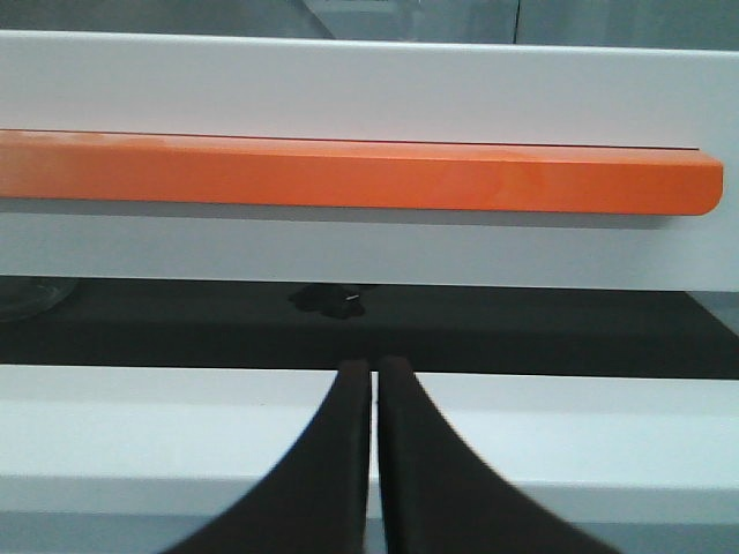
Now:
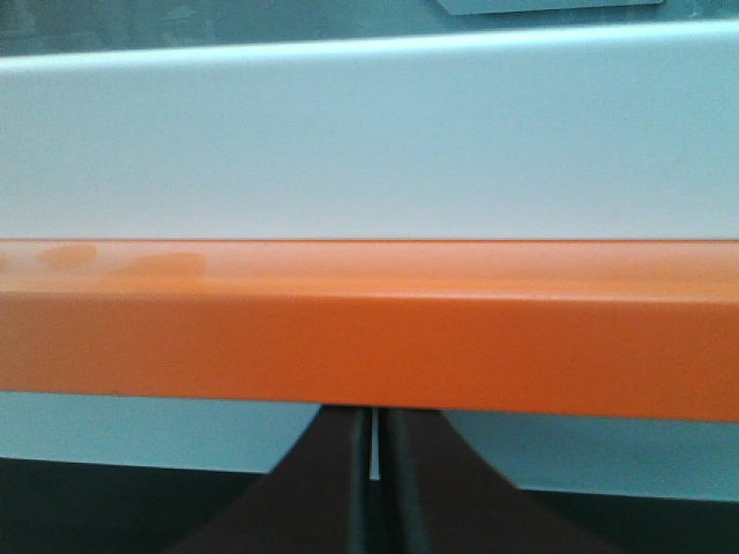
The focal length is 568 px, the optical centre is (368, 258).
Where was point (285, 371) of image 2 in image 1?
[203, 180]
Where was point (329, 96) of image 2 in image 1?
[227, 60]
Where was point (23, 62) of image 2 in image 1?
[72, 33]
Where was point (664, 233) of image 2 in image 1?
[379, 135]
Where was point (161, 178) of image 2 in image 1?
[140, 96]
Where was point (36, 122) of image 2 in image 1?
[75, 63]
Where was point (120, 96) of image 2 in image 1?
[123, 53]
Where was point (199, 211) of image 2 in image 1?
[158, 115]
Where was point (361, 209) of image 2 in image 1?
[242, 117]
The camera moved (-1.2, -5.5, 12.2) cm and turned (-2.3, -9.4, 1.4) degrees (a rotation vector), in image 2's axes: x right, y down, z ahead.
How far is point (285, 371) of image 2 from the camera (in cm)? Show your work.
Same point in image 1: (203, 180)
Lens distortion: small
Without the rotation = (203, 180) rotated by (2.3, 9.4, -1.4) degrees = (298, 162)
Parallax in y = 162 − 371 = -209 px
Pixels from centre = 162 − 258 = -96 px
Depth = (focal length × move down − pixels from centre × move ahead) / parallax = (568 × (-5.5) − (-96) × 12.2) / (-209) = (-3124 − (-1171.2)) / (-209) = -1952.8 / (-209) = 9.3 cm
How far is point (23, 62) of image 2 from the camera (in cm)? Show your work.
Same point in image 1: (72, 33)
Lens distortion: small
Without the rotation = (72, 33) rotated by (2.3, 9.4, -1.4) degrees = (173, 29)
Parallax in x = 173 − 23 = 150 px
Pixels from centre = 173 − 368 = -195 px
Depth = (focal length × move right − pixels from centre × move ahead) / parallax = (568 × (-1.2) − (-195) × 12.2) / 150 = (-681.6 − (-2379)) / 150 = 1697.4 / 150 = 11.3 cm
